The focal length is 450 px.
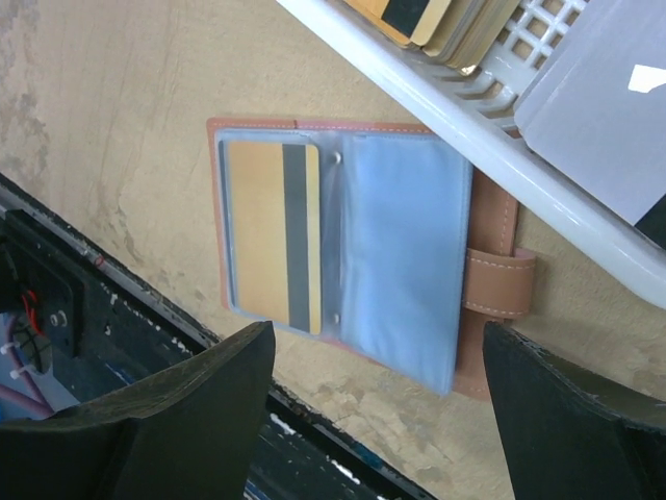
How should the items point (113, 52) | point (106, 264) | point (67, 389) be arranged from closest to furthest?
point (113, 52) → point (106, 264) → point (67, 389)

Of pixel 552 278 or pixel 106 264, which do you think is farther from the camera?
pixel 106 264

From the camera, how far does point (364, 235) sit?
18.8cm

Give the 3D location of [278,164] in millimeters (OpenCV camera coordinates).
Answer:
(-23, -38, 202)

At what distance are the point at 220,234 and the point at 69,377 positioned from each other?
261mm

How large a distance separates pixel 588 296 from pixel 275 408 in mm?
184

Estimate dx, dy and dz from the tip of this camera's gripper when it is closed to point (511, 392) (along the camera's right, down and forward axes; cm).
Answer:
(3.3, 1.0, -3.2)

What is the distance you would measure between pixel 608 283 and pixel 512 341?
0.170ft

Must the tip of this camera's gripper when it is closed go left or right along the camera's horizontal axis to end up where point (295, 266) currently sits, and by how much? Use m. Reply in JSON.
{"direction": "left", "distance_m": 0.031}

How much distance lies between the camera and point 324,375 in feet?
0.762

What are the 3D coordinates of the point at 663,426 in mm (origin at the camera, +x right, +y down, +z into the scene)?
(47, 25, 59)

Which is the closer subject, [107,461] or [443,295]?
[107,461]

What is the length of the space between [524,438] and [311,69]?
16.5 cm

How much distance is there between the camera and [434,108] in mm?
123

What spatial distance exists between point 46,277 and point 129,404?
36.6 centimetres

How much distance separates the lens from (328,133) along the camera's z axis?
0.634 feet

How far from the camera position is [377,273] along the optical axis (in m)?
0.188

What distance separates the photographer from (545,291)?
0.154 metres

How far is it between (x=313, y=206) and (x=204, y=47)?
0.108m

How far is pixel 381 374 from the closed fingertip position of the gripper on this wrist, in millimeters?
69

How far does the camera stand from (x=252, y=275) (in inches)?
9.00

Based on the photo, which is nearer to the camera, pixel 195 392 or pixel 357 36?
pixel 195 392

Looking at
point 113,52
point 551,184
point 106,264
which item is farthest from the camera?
point 106,264

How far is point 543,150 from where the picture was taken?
11.5 cm

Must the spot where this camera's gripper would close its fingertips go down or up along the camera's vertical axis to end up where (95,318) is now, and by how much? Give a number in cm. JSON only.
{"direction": "down", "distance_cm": 2.4}

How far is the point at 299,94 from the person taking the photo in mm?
205

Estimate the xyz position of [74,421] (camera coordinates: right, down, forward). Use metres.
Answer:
(-0.036, 0.024, 0.067)
